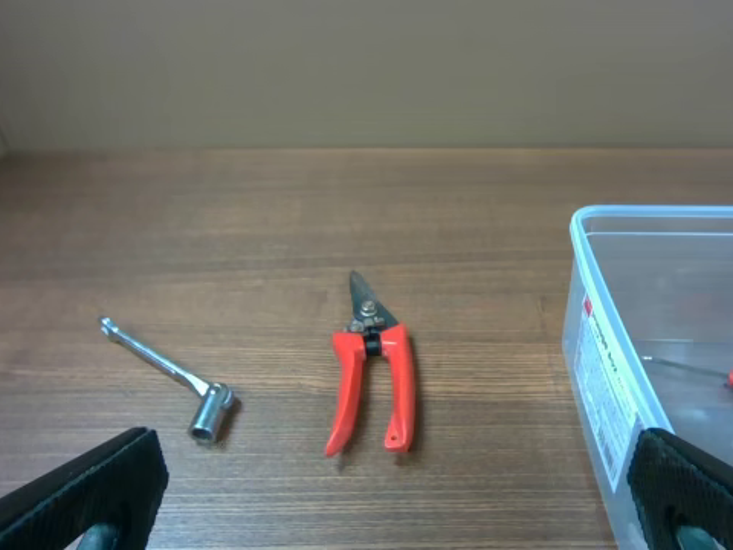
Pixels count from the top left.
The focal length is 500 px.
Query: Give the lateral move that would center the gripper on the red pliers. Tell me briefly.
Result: About 1.8 centimetres to the left, I think.
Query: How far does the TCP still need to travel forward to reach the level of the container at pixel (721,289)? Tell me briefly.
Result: Roughly 20.4 centimetres.
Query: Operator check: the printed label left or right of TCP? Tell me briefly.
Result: Right, no doubt.
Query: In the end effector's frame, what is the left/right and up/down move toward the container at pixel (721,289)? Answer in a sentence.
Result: Shift 20.1 centimetres to the right and 7.1 centimetres down.
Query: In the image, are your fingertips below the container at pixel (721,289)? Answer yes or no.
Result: Yes.
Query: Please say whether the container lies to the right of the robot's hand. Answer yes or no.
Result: yes
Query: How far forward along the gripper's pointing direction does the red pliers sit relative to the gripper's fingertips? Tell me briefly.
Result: 21.4 centimetres from the fingertips.
